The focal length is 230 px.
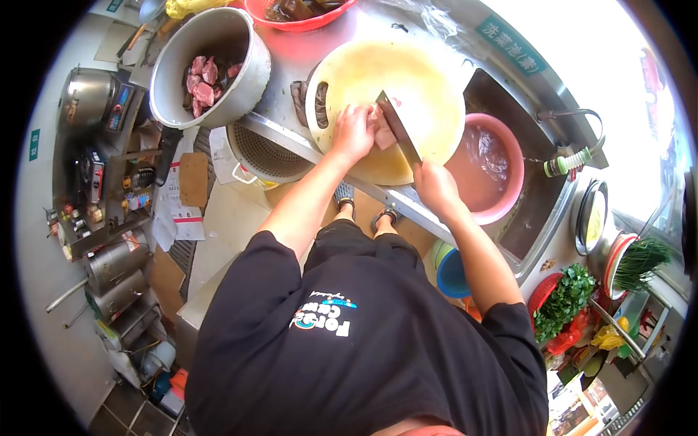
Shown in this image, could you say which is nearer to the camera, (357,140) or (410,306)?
(410,306)

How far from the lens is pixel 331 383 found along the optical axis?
0.149 m

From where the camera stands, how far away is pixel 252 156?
597mm

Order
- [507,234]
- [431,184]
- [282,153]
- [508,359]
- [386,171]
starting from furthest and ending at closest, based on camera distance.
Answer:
[507,234] → [282,153] → [386,171] → [431,184] → [508,359]

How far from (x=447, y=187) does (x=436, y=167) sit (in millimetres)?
42

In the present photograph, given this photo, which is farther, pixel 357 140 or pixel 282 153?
pixel 282 153

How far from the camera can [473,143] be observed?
2.036 ft

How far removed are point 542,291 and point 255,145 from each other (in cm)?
112.5

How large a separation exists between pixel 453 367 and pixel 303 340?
0.149 m

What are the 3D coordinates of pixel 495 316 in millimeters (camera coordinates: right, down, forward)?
(219, 145, 282)

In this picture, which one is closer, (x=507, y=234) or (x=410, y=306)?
(x=410, y=306)

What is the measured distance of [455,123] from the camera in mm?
462

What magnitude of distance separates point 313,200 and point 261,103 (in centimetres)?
32.4

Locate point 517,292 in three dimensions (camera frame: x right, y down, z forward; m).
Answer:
(0.270, 0.114, 0.292)

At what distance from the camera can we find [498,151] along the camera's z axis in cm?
61.7

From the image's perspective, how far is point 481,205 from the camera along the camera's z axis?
0.679m

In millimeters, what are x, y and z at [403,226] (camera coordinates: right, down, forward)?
(268, 12, 1262)

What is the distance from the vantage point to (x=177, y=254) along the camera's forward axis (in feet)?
4.445

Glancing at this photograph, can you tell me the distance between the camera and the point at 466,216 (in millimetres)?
345

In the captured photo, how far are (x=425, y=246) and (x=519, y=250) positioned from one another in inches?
28.24

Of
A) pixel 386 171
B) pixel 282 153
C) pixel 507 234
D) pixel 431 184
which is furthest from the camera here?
pixel 507 234

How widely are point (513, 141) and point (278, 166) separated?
77.2 cm

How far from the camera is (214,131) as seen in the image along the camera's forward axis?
3.699 feet
